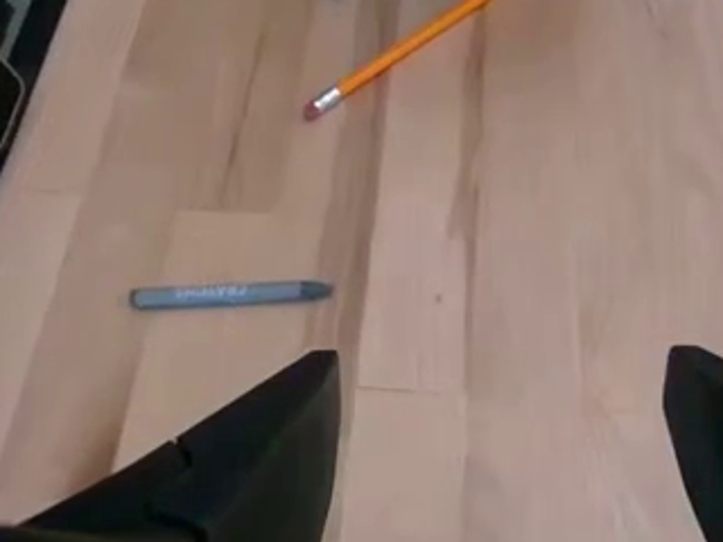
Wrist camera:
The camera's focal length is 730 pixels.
> please estimate depth for the point at (367, 75)
[cm] Number only.
36.8
> Say the depth of the point at (500, 330). [cm] Number only.
31.2
> Depth estimate for the point at (547, 30), please. [cm] Number only.
37.7
> What's the z-distance of the point at (543, 75) from the camera? [cm] Number only.
36.6
> What depth would a depth sensor at the camera report for the point at (80, 197)? [cm] Number only.
35.9
> Estimate depth: the point at (380, 540). [cm] Number only.
28.2
> How far off is the point at (202, 459) from whoever took this picture? [cm] Number only.
7.2
